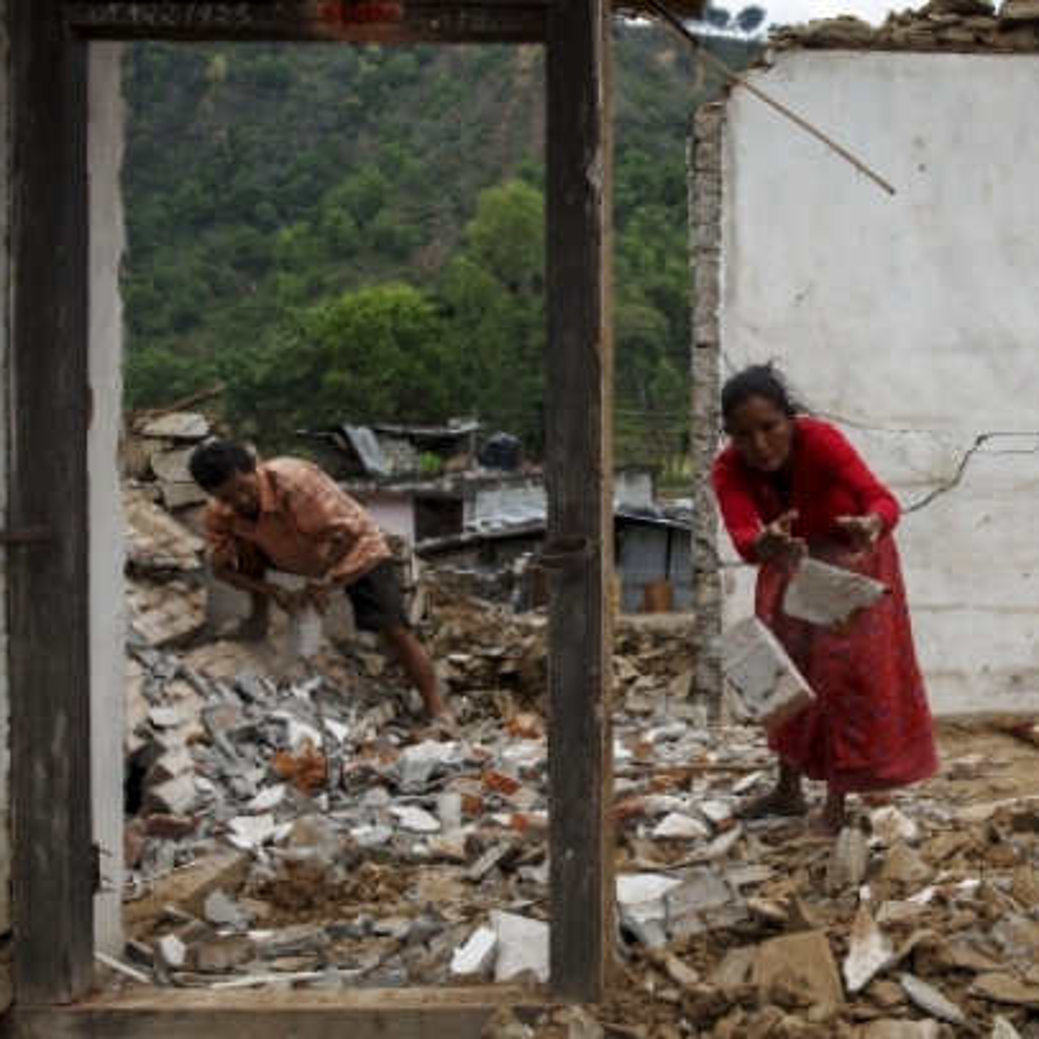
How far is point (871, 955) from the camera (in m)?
3.574
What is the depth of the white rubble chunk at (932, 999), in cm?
344.1
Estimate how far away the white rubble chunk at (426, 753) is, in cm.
659.4
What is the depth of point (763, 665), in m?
4.232
